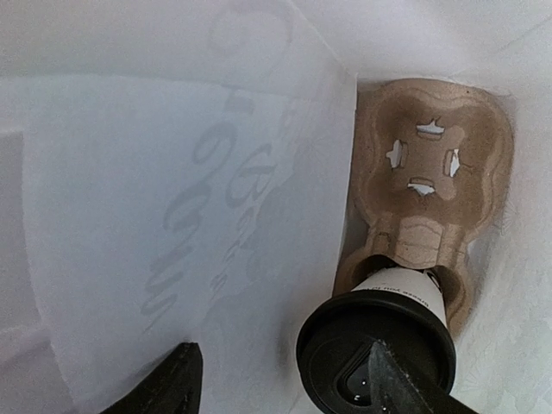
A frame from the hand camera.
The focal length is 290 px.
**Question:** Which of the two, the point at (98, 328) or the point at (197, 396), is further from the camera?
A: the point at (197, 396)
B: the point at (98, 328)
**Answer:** A

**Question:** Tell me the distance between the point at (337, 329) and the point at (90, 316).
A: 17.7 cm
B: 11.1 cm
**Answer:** B

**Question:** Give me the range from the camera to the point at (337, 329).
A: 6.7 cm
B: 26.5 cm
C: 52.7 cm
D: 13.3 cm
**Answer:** D

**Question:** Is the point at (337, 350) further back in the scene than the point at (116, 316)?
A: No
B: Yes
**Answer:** B

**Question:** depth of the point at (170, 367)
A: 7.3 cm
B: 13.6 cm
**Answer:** A

